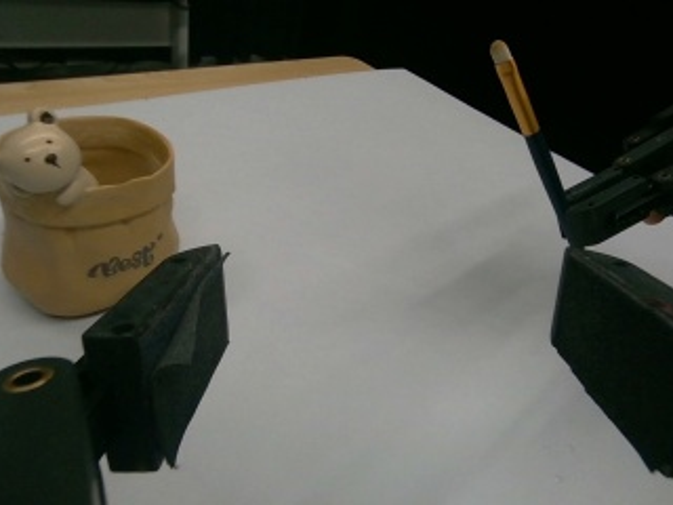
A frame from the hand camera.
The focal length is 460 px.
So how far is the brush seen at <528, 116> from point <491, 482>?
Estimated: 0.173m.
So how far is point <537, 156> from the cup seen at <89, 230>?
Estimated: 0.207m.
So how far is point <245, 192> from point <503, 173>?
Estimated: 0.284m.
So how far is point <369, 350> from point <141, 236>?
Estimated: 0.137m.
